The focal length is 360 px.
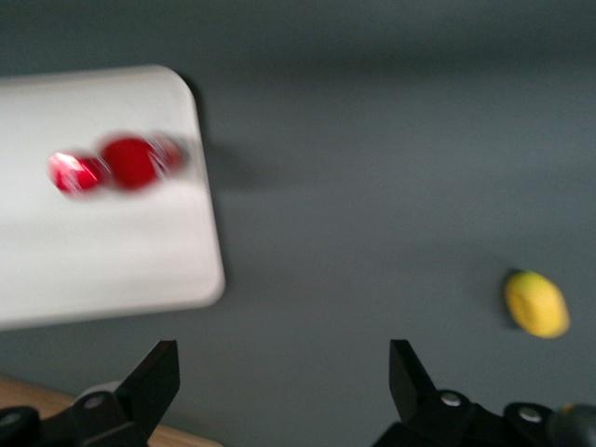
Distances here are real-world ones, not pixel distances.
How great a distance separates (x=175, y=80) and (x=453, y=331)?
45.0 centimetres

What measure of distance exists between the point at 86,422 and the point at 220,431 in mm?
466

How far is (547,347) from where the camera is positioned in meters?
0.48

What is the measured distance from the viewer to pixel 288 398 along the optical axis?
1.569 feet

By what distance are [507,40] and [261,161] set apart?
297 mm

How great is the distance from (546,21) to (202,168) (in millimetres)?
403

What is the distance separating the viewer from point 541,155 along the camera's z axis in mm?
416

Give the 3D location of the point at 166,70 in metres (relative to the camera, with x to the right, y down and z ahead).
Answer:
(-0.141, -0.160, 0.370)

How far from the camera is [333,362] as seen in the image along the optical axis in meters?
0.47

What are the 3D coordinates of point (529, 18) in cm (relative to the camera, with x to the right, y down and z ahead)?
(24.2, -22.0, 37.9)

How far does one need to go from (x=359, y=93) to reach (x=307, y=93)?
0.06 meters

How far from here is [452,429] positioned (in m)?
0.08

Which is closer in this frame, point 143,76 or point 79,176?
point 79,176

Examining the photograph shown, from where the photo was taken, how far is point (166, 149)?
31.5 centimetres

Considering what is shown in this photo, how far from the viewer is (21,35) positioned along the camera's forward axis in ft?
1.17

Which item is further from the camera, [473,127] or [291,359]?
[291,359]

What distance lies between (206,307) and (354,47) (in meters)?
0.34

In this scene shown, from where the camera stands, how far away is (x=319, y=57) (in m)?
0.38

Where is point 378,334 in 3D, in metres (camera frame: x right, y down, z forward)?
(0.098, 0.143, 0.463)

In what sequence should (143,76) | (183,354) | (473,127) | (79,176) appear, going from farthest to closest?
(183,354) > (473,127) > (143,76) > (79,176)

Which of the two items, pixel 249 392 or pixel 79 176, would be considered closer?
pixel 79 176

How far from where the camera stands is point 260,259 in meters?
0.43

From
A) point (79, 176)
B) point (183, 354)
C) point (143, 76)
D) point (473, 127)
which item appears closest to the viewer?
point (79, 176)
